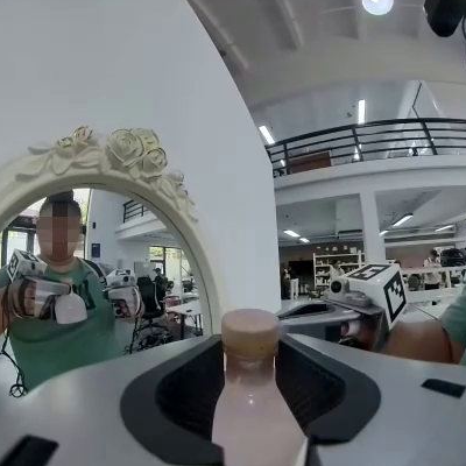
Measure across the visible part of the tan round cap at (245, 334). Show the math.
True size ≈ 3.5 cm
Endpoints: (221, 334), (279, 334)
Apparent size = 279 - 221 = 58 px
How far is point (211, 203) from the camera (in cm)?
40.7
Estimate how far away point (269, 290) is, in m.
0.800
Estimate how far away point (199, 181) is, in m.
0.368
